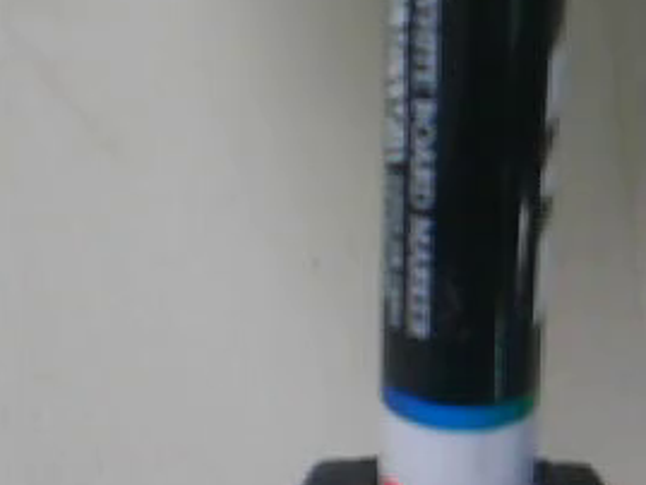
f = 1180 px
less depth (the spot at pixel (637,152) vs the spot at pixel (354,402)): the spot at pixel (637,152)
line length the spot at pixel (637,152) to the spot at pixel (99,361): 3.3 in
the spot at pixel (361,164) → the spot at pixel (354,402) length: 1.5 in
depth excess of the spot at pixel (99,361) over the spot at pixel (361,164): 1.0 in
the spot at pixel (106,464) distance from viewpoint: 7.5 in
